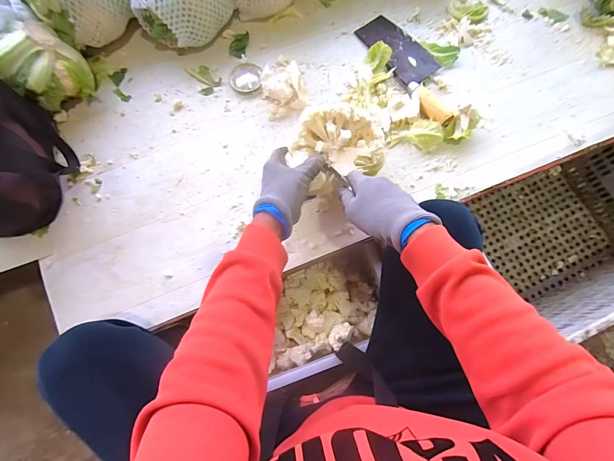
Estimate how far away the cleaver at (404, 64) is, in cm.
61.9
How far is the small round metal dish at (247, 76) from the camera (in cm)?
62.5
